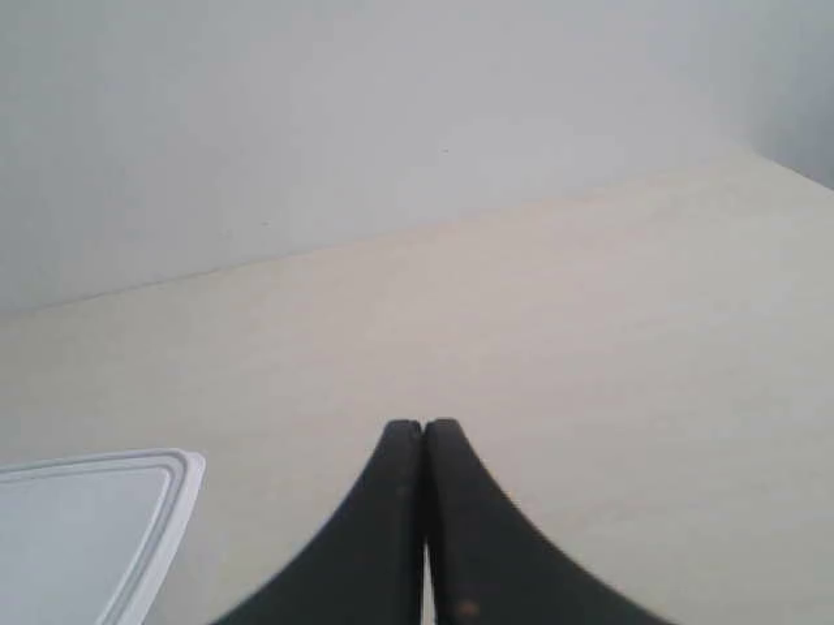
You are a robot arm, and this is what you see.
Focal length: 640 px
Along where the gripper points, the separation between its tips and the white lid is 18.5cm.
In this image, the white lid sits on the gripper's left.
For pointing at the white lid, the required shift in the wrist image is down.
